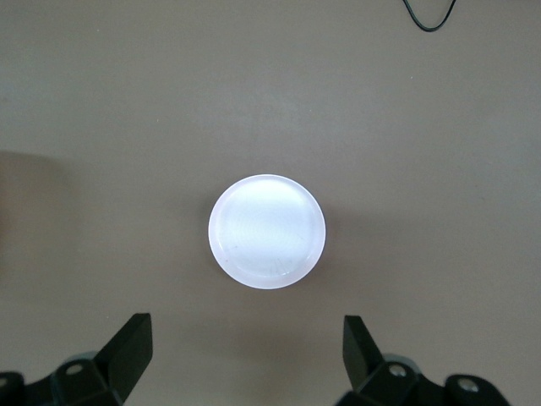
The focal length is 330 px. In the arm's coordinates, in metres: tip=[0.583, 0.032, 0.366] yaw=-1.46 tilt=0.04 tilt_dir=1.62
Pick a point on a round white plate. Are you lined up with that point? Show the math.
Round white plate: at (267, 222)
Going straight down, the gripper lands at: (273, 215)
Offset right in the picture ≈ -0.009 m
Offset up in the picture ≈ -0.010 m
Picture right, in the arm's axes = (cos(yaw), sin(yaw)) = (cos(-1.46), sin(-1.46)) = (0.111, -0.994)
Picture up, in the arm's axes = (-sin(yaw), cos(yaw)) = (0.994, 0.111)
Move = offset right × picture right + offset up × picture up = -0.009 × (0.111, -0.994) + (-0.010) × (0.994, 0.111) = (-0.011, 0.008) m
Goal = tip + move = (0.583, 0.032) + (-0.011, 0.008) = (0.572, 0.040) m
Distance to move = √((-0.011)² + 0.008²) = 0.014 m
Lined up (within 0.02 m)? 0.014 < 0.02, so yes
